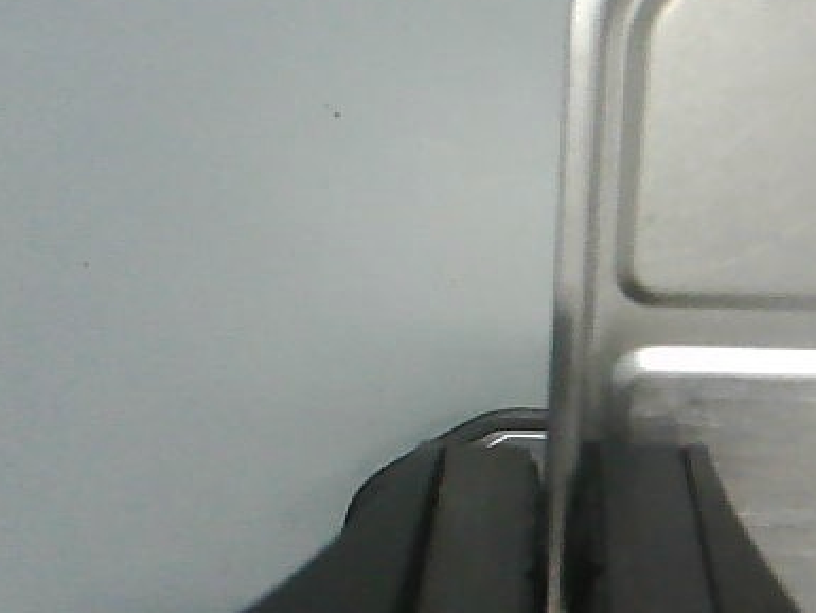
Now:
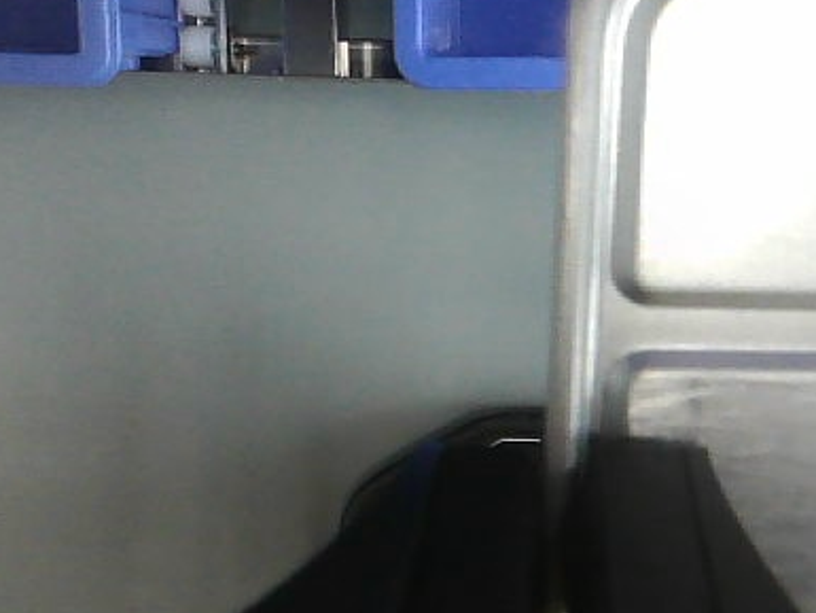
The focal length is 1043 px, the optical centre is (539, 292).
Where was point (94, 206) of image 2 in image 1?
[90, 205]
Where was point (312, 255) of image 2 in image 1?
[310, 252]
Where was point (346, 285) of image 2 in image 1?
[344, 282]
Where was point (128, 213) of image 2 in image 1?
[124, 211]
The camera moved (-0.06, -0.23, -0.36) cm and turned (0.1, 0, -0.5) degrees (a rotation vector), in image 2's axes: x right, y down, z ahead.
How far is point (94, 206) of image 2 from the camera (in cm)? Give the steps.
In image 1: (90, 205)
Lens distortion: small
Corrected for the turn = (90, 205) rotated by (-0.1, 0, 0.5) degrees = (91, 203)
Shift in x = 91 - 94 = -3 px, too small to triangulate
Depth ≈ 90.2 cm
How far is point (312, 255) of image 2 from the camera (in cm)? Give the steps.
In image 1: (310, 252)
Lens distortion: small
Corrected for the turn = (310, 252) rotated by (-0.1, 0, 0.5) degrees = (310, 252)
Shift in y = 252 - 255 = -3 px, too small to triangulate
Depth ≈ 91.2 cm
